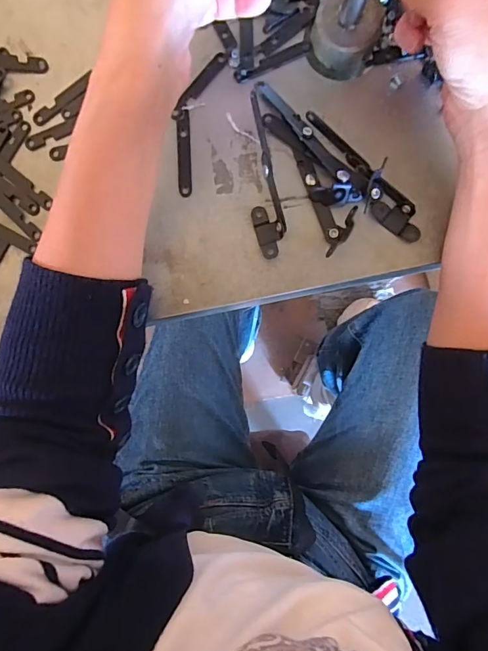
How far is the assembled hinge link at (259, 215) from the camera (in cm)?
27.5
